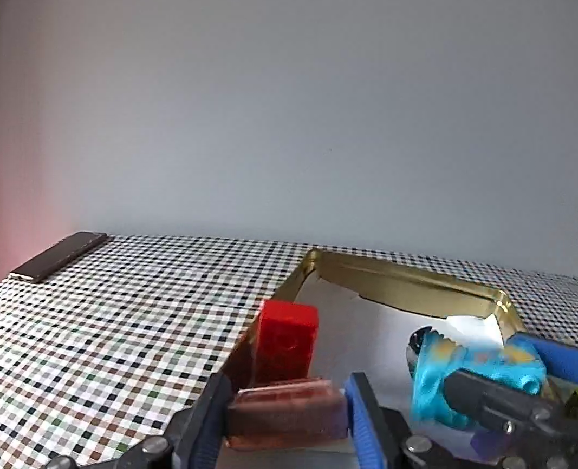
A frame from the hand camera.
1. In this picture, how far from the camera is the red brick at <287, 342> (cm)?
16.9 cm
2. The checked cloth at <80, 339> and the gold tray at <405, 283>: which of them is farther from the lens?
the gold tray
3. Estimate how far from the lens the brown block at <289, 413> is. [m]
0.096 m
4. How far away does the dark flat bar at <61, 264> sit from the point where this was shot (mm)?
364 mm
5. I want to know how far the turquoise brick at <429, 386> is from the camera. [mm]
126 mm
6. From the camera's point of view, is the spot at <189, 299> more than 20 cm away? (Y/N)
Y
